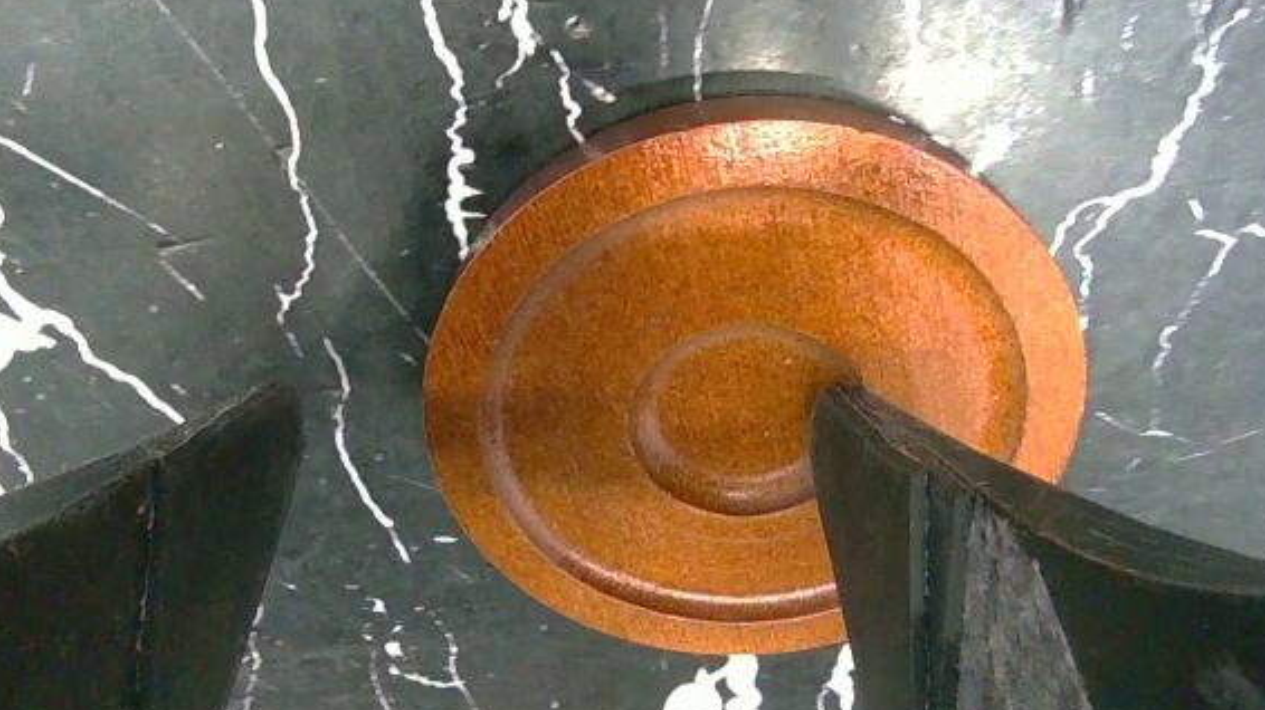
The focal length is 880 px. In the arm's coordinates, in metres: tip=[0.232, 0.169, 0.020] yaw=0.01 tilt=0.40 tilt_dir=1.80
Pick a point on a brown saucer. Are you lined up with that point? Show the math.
Brown saucer: pixel (649, 322)
Going straight down, the gripper lands at: (555, 401)
Error right in the picture ≈ 0.015 m
Error up in the picture ≈ 0.017 m
Picture right, in the arm's axes = (cos(yaw), sin(yaw)) = (cos(0.01), sin(0.01)) = (1.000, 0.010)
Picture up, in the arm's axes = (-sin(yaw), cos(yaw)) = (-0.010, 1.000)
Move = error right × picture right + error up × picture up = 0.015 × (1.000, 0.010) + 0.017 × (-0.010, 1.000) = (0.015, 0.017) m
Goal = tip + move = (0.232, 0.169) + (0.015, 0.017) = (0.247, 0.186) m
Distance to move = √(0.015² + 0.017²) = 0.023 m
Lined up (within 0.02 m)? 0.023 ≥ 0.02, so no
